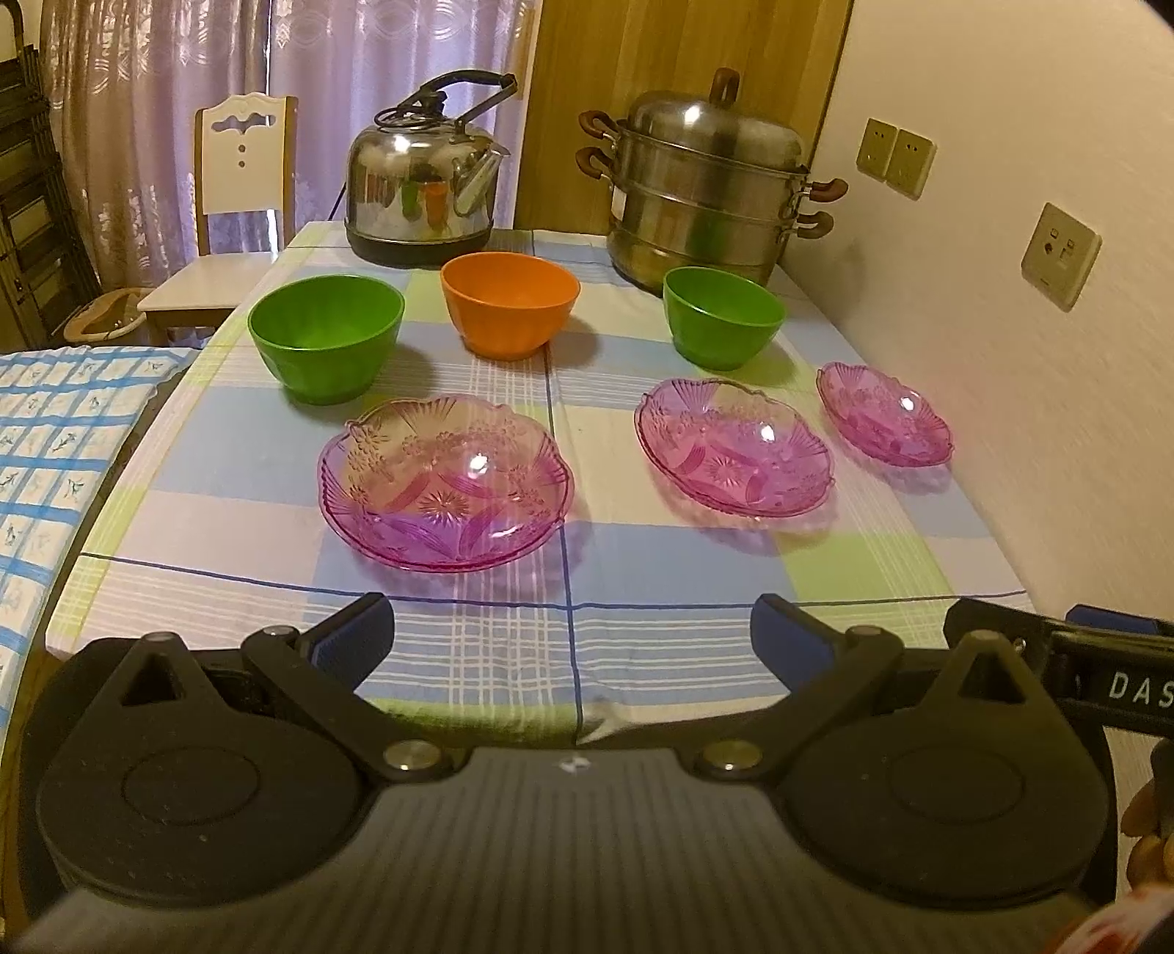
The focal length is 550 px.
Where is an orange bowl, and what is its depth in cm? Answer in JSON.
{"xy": [511, 312], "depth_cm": 50.6}
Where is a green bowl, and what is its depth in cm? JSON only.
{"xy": [323, 332], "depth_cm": 51.3}
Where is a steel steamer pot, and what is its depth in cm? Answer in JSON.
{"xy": [711, 183], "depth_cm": 61.5}
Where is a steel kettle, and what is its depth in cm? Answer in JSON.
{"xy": [422, 170], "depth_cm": 62.5}
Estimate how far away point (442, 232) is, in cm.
68.7
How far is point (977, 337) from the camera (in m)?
0.49
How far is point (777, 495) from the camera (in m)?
0.45
